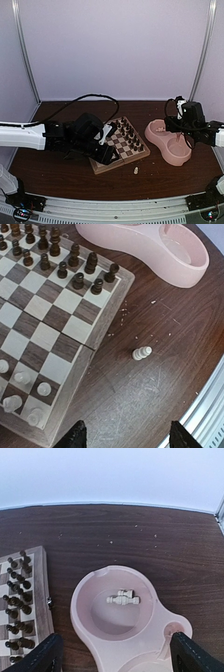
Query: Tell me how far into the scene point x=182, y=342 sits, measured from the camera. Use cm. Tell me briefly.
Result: Point x=182, y=342 is at a depth of 29.1 cm.
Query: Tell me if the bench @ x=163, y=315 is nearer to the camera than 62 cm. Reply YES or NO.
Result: YES
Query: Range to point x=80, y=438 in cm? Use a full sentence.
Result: As far as I can tell, point x=80, y=438 is 8.0 cm from the camera.
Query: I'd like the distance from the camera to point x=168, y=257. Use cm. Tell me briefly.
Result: The image puts point x=168, y=257 at a depth of 27.7 cm.
